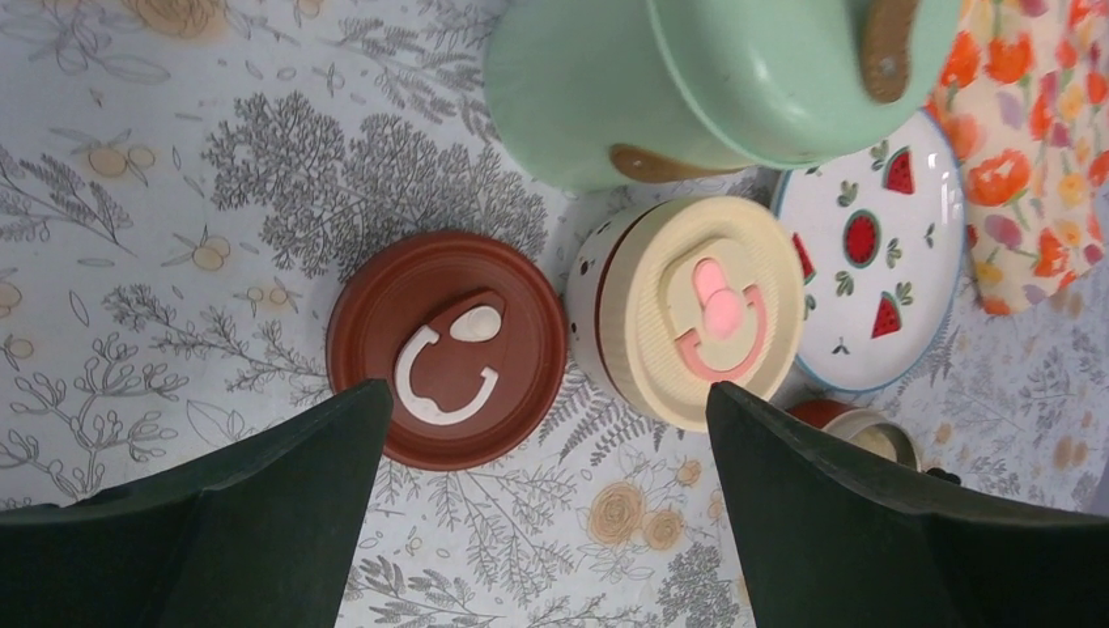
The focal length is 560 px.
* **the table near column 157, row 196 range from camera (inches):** 9
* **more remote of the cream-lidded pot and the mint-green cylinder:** cream-lidded pot
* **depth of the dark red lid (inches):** 10
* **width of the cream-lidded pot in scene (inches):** 5
